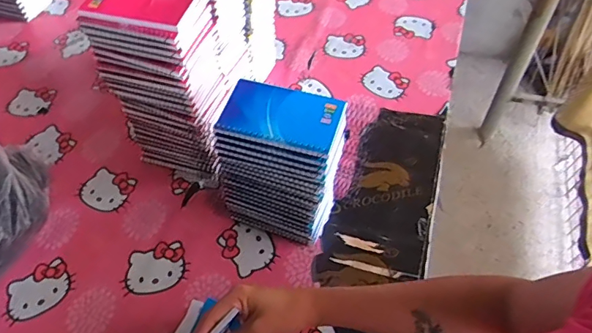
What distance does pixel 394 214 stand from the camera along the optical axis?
2.387ft

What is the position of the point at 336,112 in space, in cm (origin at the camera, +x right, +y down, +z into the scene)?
(4.7, -6.2, 53.4)

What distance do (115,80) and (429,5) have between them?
74.9 cm

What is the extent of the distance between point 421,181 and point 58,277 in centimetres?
56.6

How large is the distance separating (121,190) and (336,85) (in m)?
0.435

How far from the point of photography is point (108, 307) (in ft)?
2.074

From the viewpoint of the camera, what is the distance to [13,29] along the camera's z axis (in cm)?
101.6

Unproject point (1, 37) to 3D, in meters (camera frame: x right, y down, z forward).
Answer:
(-0.645, -0.282, 1.001)

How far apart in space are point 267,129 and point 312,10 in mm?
622

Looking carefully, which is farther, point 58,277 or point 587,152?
point 587,152

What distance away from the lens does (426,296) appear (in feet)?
1.661

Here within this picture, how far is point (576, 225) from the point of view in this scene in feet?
6.070

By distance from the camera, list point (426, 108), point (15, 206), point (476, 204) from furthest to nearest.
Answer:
1. point (476, 204)
2. point (426, 108)
3. point (15, 206)

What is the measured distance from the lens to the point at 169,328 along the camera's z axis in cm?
61.3

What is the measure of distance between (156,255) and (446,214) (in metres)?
1.352

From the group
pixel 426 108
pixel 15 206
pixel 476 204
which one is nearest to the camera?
pixel 15 206

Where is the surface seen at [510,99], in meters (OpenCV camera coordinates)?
(0.918, -0.289, 2.030)

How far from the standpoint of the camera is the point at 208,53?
637 millimetres

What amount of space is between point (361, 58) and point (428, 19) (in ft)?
0.701

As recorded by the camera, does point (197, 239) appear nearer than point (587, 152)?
Yes

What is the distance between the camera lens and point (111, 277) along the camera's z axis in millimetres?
658

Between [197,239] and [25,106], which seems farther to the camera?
[25,106]

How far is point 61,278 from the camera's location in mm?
656
